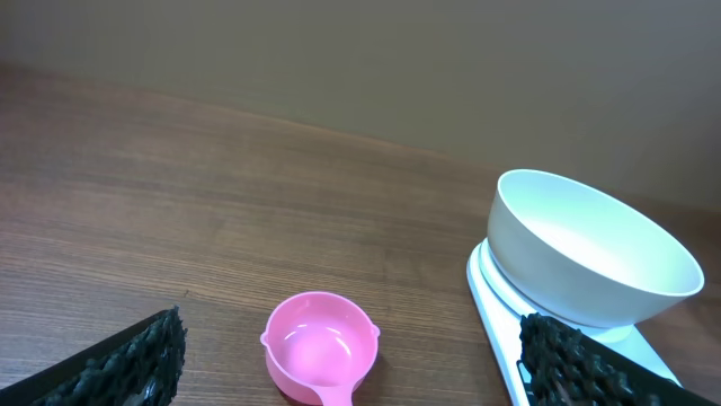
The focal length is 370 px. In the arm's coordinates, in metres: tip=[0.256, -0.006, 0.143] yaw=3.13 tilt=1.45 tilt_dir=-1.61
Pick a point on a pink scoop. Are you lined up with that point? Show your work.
Pink scoop: at (319, 338)
Going straight down, the gripper lands: below the image
Gap right in the image ≈ 0.004 m
Gap up in the image ≈ 0.107 m
Image right, in the arm's axes = (cos(yaw), sin(yaw)) = (cos(3.13), sin(3.13)) = (-1.000, 0.012)
Image up, in the arm's axes = (-sin(yaw), cos(yaw)) = (-0.012, -1.000)
Move = gap right × image right + gap up × image up = 0.004 × (-1.000, 0.012) + 0.107 × (-0.012, -1.000) = (-0.005, -0.107) m
New position = tip + move = (0.256, -0.006) + (-0.005, -0.107) = (0.251, -0.113) m
Length of the move = √((-0.005)² + (-0.107)²) = 0.107 m
Lined up (within 0.02 m)? 0.107 ≥ 0.02, so no
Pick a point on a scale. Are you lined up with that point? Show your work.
Scale: at (501, 302)
Going straight down, the gripper lands: below the image
Gap right in the image ≈ 0.156 m
Gap up in the image ≈ 0.157 m
Image right, in the arm's axes = (cos(yaw), sin(yaw)) = (cos(3.13), sin(3.13)) = (-1.000, 0.012)
Image up, in the arm's axes = (-sin(yaw), cos(yaw)) = (-0.012, -1.000)
Move = gap right × image right + gap up × image up = 0.156 × (-1.000, 0.012) + 0.157 × (-0.012, -1.000) = (-0.158, -0.155) m
New position = tip + move = (0.256, -0.006) + (-0.158, -0.155) = (0.098, -0.161) m
Length of the move = √((-0.158)² + (-0.155)²) = 0.221 m
Lined up (within 0.02 m)? 0.221 ≥ 0.02, so no
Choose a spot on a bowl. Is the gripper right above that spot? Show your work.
Bowl: at (602, 252)
Going straight down, the gripper lands: below the image
Gap right in the image ≈ 0.269 m
Gap up in the image ≈ 0.215 m
Image right, in the arm's axes = (cos(yaw), sin(yaw)) = (cos(3.13), sin(3.13)) = (-1.000, 0.012)
Image up, in the arm's axes = (-sin(yaw), cos(yaw)) = (-0.012, -1.000)
Move = gap right × image right + gap up × image up = 0.269 × (-1.000, 0.012) + 0.215 × (-0.012, -1.000) = (-0.272, -0.212) m
New position = tip + move = (0.256, -0.006) + (-0.272, -0.212) = (-0.016, -0.218) m
Length of the move = √((-0.272)² + (-0.212)²) = 0.345 m
Lined up (within 0.02 m)? 0.345 ≥ 0.02, so no
